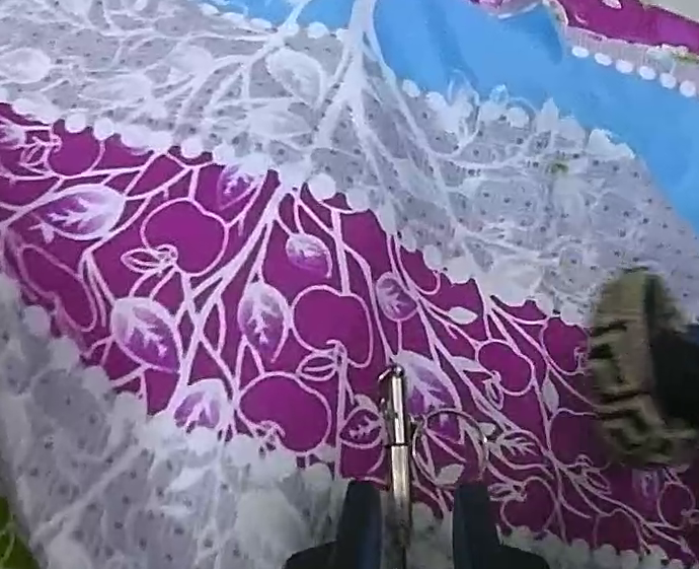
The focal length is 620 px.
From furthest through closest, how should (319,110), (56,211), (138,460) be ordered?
1. (319,110)
2. (56,211)
3. (138,460)

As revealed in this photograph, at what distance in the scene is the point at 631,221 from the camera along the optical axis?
0.555 ft

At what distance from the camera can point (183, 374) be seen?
130 mm

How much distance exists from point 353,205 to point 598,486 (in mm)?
96

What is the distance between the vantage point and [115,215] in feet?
0.48

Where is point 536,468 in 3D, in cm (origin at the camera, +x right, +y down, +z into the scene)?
(4.6, 4.5, 14.4)

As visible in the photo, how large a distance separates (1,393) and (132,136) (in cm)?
7.7

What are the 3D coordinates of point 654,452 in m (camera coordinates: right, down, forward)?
(0.068, 0.037, 0.124)

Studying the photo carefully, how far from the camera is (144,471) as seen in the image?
117mm

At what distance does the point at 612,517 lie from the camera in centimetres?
14.3

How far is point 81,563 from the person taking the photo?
0.10 metres

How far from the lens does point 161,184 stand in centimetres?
14.8

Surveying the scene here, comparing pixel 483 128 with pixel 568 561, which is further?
pixel 483 128

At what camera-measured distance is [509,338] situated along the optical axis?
0.521ft

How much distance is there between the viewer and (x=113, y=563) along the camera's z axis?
0.10 meters

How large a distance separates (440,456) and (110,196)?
0.334ft

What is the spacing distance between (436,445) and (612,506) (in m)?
0.05

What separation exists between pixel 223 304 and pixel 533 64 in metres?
0.13

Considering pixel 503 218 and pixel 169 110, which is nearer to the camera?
pixel 169 110

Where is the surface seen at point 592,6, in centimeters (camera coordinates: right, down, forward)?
(10.3, -12.5, 24.1)

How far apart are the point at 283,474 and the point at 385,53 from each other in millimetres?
126

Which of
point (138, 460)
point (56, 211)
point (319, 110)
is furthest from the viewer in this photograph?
point (319, 110)

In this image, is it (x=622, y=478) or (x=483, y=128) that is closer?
(x=622, y=478)
